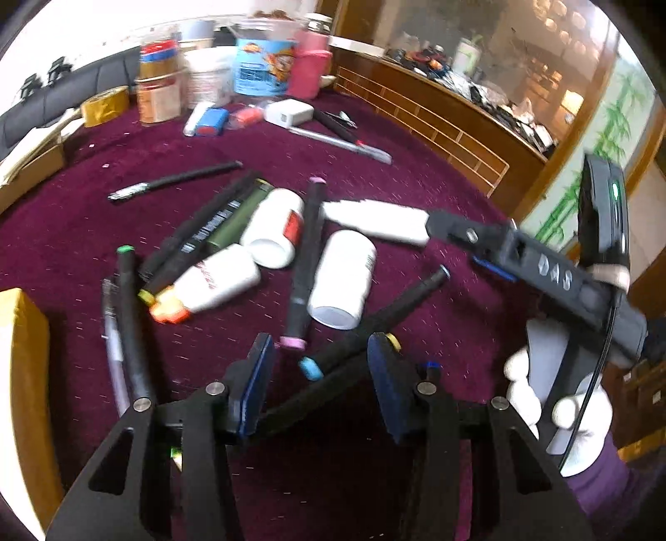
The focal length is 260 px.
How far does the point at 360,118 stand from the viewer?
0.385m

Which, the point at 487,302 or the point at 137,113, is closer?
the point at 487,302

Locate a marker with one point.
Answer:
(374, 329)

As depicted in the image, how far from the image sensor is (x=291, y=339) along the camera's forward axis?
0.477ft

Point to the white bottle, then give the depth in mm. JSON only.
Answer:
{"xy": [341, 279], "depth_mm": 156}

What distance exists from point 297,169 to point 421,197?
15.2cm

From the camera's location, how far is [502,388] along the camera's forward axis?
16.0cm

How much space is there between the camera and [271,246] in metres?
0.164

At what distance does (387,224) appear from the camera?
207mm

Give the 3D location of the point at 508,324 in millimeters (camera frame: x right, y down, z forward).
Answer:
(188, 51, 203)

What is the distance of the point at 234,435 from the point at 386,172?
12.76 inches

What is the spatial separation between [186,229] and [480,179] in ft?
3.056

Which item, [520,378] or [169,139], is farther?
[169,139]

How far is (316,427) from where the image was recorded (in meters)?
0.127

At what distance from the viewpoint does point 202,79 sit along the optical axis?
0.286 meters

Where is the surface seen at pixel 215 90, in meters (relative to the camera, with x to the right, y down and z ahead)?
(-0.170, -0.298, 0.312)

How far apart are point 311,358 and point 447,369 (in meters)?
0.106

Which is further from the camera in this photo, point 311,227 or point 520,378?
point 311,227

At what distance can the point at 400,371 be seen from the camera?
8.8 cm
